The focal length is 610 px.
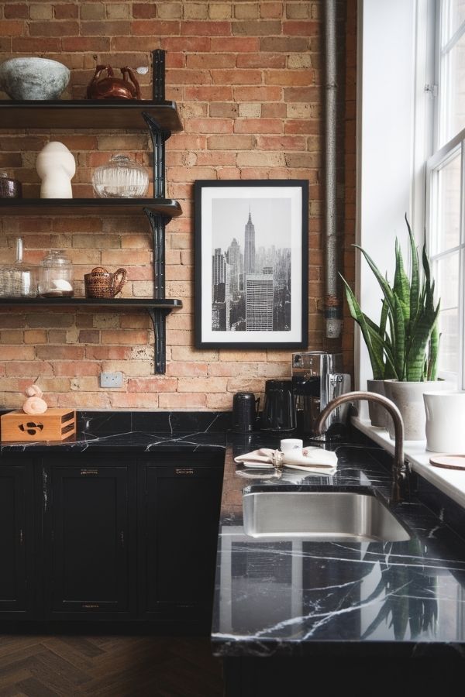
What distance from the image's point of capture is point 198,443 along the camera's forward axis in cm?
264

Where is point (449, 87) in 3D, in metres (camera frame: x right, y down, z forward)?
(0.87, -1.05, 2.45)

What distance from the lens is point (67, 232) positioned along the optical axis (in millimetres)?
3002

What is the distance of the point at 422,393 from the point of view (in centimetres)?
196

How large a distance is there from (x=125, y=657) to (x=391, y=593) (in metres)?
1.66

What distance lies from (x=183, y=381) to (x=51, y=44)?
5.79ft

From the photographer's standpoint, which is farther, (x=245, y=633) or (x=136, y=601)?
(x=136, y=601)

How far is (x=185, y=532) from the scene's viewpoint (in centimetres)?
257

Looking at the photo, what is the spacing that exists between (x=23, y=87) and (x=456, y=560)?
2572 millimetres

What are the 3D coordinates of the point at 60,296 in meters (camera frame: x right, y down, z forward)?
(-0.79, -0.24, 2.79)

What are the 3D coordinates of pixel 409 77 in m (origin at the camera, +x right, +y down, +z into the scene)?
(0.76, -1.17, 2.63)

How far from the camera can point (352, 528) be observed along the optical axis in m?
1.85

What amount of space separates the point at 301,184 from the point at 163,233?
2.32ft

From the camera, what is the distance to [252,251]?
9.70 feet

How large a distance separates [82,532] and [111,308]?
1.06 m

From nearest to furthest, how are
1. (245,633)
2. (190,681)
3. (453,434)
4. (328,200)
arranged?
(245,633) → (453,434) → (190,681) → (328,200)

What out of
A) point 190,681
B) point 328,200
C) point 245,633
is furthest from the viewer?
point 328,200

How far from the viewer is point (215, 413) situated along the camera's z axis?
296 cm

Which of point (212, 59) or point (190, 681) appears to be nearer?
point (190, 681)

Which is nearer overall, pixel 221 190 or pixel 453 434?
pixel 453 434

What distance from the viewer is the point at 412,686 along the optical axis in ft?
3.20

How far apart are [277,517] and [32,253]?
188 centimetres

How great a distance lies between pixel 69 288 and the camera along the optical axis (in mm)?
2828
